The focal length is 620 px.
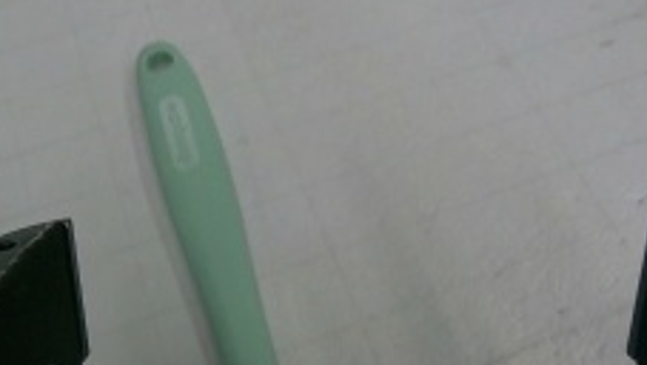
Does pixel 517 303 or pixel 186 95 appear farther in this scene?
pixel 186 95

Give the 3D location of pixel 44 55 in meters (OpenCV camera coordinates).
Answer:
(-0.082, -0.037, 0.180)

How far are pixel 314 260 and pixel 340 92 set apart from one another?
50 mm

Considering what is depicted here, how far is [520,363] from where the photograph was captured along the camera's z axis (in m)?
0.140

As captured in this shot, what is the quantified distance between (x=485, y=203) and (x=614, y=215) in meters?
0.032

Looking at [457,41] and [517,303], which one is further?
[457,41]

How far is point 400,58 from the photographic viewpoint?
0.181 m

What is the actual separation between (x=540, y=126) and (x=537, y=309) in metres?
0.051

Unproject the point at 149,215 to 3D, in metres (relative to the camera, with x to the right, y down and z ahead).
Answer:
(-0.045, 0.009, 0.158)

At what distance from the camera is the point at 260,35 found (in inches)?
7.27

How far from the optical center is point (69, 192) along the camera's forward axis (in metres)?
0.160

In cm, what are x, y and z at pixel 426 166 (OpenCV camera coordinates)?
(2.7, -0.4, 16.4)

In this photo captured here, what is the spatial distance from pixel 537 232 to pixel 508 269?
0.013 meters

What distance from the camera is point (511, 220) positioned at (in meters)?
0.157

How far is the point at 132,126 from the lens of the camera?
0.169 metres

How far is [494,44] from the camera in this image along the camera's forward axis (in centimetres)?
18.4

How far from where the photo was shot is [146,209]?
6.25 inches

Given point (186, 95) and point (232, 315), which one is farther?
point (186, 95)

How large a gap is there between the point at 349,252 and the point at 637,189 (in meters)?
0.075

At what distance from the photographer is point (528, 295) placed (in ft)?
0.484

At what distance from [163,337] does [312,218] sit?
4.7cm
